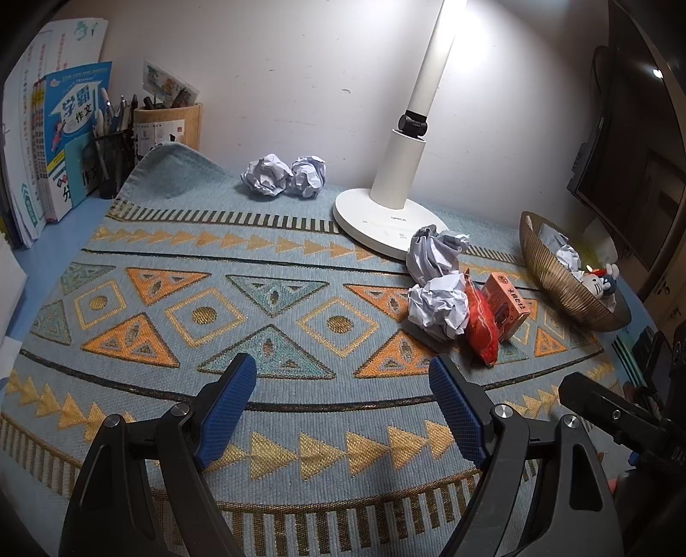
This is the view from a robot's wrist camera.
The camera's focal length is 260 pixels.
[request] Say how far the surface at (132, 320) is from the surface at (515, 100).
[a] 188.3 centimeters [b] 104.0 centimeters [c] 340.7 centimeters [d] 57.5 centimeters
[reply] d
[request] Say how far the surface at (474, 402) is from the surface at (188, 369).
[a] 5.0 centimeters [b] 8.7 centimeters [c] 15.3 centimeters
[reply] c
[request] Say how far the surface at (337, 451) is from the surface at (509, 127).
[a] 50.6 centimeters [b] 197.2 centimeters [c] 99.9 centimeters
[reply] a
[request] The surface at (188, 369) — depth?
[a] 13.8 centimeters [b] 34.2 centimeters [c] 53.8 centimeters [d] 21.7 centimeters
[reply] a
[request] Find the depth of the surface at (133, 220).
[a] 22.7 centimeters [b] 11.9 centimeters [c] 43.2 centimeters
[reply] a
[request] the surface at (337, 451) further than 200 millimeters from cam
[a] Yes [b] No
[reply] b
